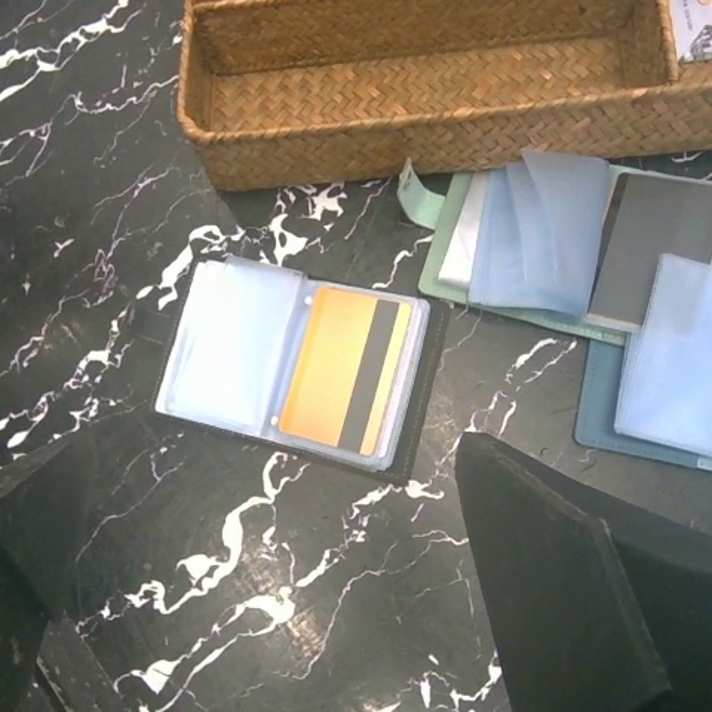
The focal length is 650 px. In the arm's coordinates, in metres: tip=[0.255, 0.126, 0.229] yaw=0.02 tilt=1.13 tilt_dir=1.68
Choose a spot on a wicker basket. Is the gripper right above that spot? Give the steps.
Wicker basket: pixel (335, 88)
Where the gripper would land: (346, 492)
Error right in the image ≈ 0.003 m
Error up in the image ≈ 0.250 m
Image right, in the arm's axes = (cos(yaw), sin(yaw)) = (cos(0.02), sin(0.02)) = (1.000, 0.020)
Image up, in the arm's axes = (-sin(yaw), cos(yaw)) = (-0.020, 1.000)
Move = error right · image right + error up · image up = 0.003 · (1.000, 0.020) + 0.250 · (-0.020, 1.000) = (-0.002, 0.250) m
New position = tip + move = (0.255, 0.126) + (-0.002, 0.250) = (0.253, 0.376) m
Length of the move = √((-0.002)² + 0.250²) = 0.250 m
Lined up (within 0.02 m)? 0.250 ≥ 0.02, so no
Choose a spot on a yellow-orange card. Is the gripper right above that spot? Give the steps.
Yellow-orange card: pixel (358, 322)
Where the gripper would land: (346, 492)
Error right in the image ≈ 0.011 m
Error up in the image ≈ 0.092 m
Image right, in the arm's axes = (cos(yaw), sin(yaw)) = (cos(0.02), sin(0.02)) = (1.000, 0.020)
Image up, in the arm's axes = (-sin(yaw), cos(yaw)) = (-0.020, 1.000)
Move = error right · image right + error up · image up = 0.011 · (1.000, 0.020) + 0.092 · (-0.020, 1.000) = (0.009, 0.092) m
New position = tip + move = (0.255, 0.126) + (0.009, 0.092) = (0.264, 0.218) m
Length of the move = √(0.009² + 0.092²) = 0.092 m
Lined up (within 0.02 m)? 0.092 ≥ 0.02, so no
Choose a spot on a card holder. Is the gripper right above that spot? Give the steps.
Card holder: pixel (297, 347)
Where the gripper would land: (346, 492)
Error right in the image ≈ -0.024 m
Error up in the image ≈ 0.082 m
Image right, in the arm's axes = (cos(yaw), sin(yaw)) = (cos(0.02), sin(0.02)) = (1.000, 0.020)
Image up, in the arm's axes = (-sin(yaw), cos(yaw)) = (-0.020, 1.000)
Move = error right · image right + error up · image up = -0.024 · (1.000, 0.020) + 0.082 · (-0.020, 1.000) = (-0.026, 0.082) m
New position = tip + move = (0.255, 0.126) + (-0.026, 0.082) = (0.229, 0.208) m
Length of the move = √((-0.026)² + 0.082²) = 0.086 m
Lined up (within 0.02 m)? 0.086 ≥ 0.02, so no
